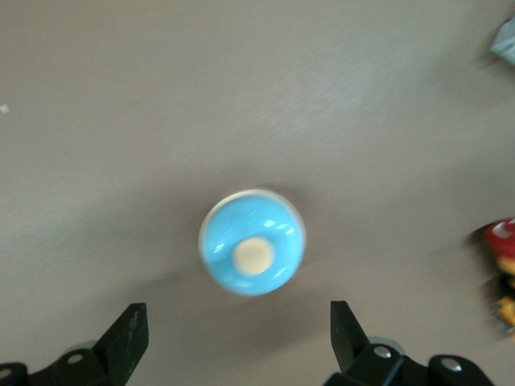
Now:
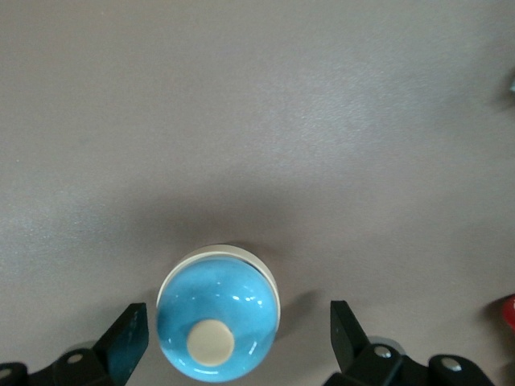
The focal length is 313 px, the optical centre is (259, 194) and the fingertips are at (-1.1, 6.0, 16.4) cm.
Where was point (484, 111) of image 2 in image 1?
[468, 68]
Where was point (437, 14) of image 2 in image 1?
out of view
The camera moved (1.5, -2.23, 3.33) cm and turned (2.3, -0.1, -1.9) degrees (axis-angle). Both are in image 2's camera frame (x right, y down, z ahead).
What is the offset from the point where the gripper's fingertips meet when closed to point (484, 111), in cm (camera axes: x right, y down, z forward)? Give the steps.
Same point in image 1: (468, 68)
Lens distortion: small
Without the rotation = (468, 68) rotated by (-2.3, 0.1, 1.9) degrees = (470, 89)
Disparity in y = 89 - 111 = -22 px
Pixels from centre = 89 - 194 = -105 px
Depth = (focal length × move down - pixels from centre × move ahead) / disparity = (313 × (-2.23) - (-105) × 3.33) / (-22) = (-697.99 - (-349.65)) / (-22) = -348.34 / (-22) = 15.8 cm
Right of the camera ≈ 11.5 cm
Down from the camera ≈ -4.3 cm
From the fingertips = (right, down, depth) - fingertips = (11.5, -4.3, 15.8) - (-1.1, 6.0, 16.4) = (12.6, -10.3, -0.6) cm
Would the fingertips close on that exact spot? no
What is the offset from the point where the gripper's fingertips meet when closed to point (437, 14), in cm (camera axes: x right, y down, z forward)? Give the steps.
Same point in image 1: out of view, so can't triangulate
Depth by eye ≈ 15.6 cm
Right of the camera ≈ 9.0 cm
Down from the camera ≈ -9.1 cm
From the fingertips = (right, down, depth) - fingertips = (9.0, -9.1, 15.6) - (-1.1, 6.0, 16.4) = (10.1, -15.1, -0.8) cm
Would the fingertips close on that exact spot? no
